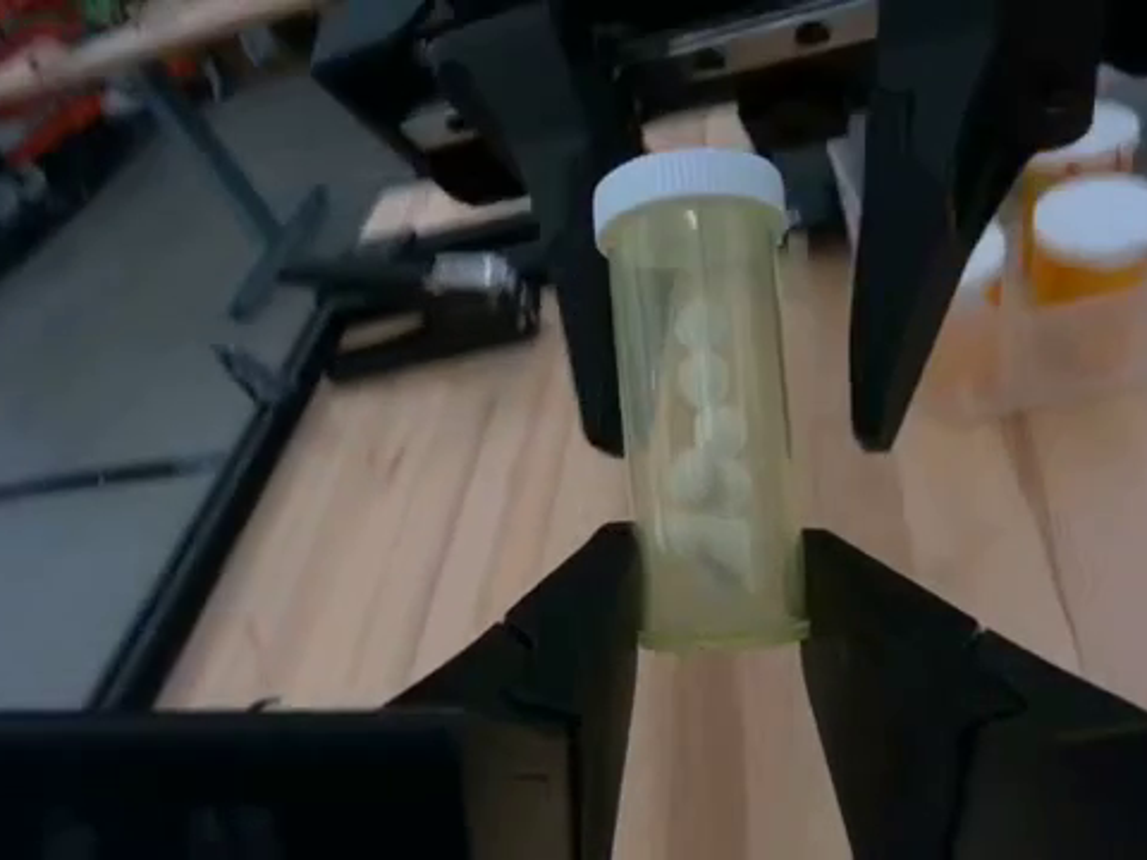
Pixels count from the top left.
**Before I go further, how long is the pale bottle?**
6.4 centimeters

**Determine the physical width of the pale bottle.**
2.2 centimeters

